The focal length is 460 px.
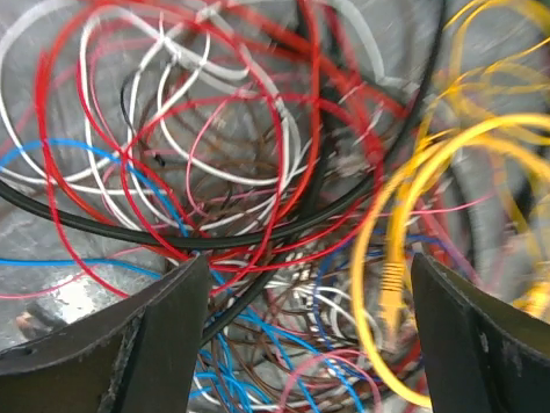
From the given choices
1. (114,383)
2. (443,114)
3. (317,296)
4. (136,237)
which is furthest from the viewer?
(443,114)

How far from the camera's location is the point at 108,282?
225 mm

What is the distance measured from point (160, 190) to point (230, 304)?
65mm

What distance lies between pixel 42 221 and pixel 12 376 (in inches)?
7.15

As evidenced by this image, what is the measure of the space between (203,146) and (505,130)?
18.6cm

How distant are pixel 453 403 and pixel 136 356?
2.79 inches

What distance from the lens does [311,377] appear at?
236 millimetres

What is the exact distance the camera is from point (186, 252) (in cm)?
22.1

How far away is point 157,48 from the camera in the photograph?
23.1 centimetres

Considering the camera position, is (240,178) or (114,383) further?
(240,178)

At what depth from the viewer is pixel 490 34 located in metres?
0.282

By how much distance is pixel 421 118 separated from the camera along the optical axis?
0.253 metres

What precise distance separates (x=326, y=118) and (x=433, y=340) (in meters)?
0.131

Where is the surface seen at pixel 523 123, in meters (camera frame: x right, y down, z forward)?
(0.145, -0.048, 0.252)

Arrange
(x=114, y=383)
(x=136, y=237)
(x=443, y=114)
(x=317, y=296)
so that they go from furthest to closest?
(x=443, y=114) → (x=317, y=296) → (x=136, y=237) → (x=114, y=383)

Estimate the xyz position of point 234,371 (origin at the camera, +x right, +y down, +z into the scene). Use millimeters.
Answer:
(-20, 83, 231)

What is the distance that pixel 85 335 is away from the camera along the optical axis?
87 mm

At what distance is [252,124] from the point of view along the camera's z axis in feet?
0.782

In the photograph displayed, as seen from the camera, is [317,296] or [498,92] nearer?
[317,296]

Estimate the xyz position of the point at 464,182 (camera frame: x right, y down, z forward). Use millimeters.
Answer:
(115, -15, 267)

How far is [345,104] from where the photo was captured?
0.227 meters

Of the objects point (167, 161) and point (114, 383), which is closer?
point (114, 383)

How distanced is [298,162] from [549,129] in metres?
0.176
